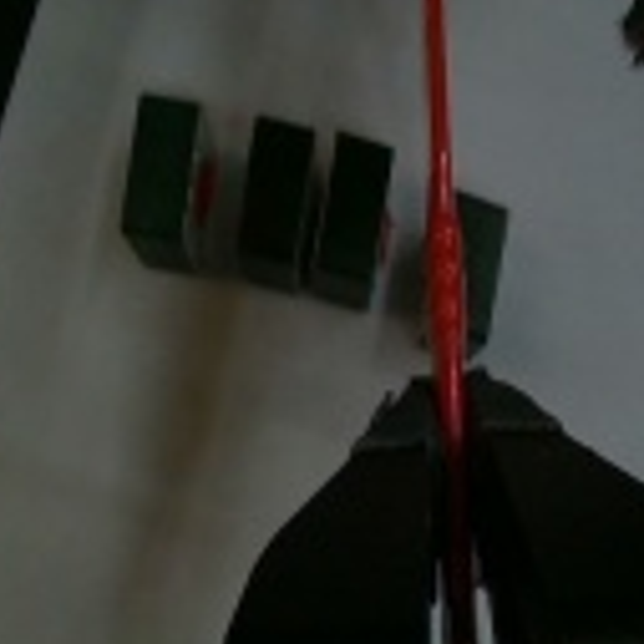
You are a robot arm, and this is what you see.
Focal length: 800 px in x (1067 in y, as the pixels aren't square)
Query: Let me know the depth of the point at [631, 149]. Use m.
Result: I'd say 0.280 m.
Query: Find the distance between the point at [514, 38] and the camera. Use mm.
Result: That's 285 mm.
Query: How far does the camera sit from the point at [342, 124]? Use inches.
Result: Roughly 11.0 in.
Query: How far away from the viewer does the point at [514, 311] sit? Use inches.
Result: Approximately 10.7 in.
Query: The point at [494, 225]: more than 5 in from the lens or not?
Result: yes
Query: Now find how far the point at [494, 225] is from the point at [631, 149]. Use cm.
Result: ~7.7 cm
